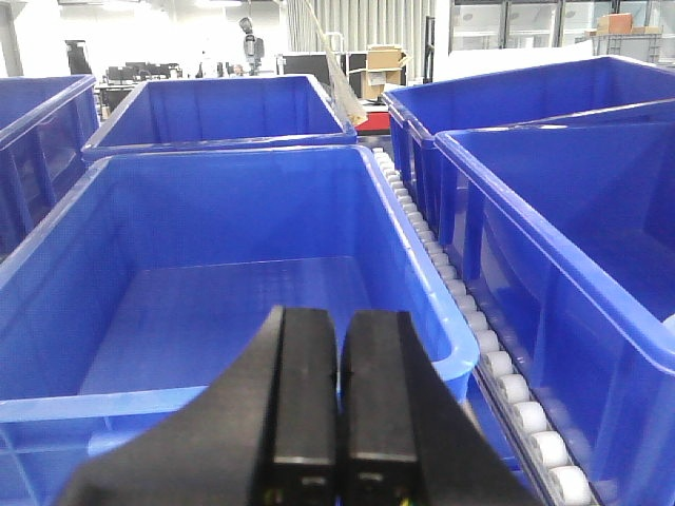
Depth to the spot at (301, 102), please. 104.3 centimetres
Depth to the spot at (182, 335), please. 55.7 centimetres
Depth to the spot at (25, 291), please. 39.9 centimetres
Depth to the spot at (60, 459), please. 27.9 centimetres
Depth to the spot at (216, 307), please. 60.4 centimetres
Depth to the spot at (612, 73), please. 102.2 centimetres
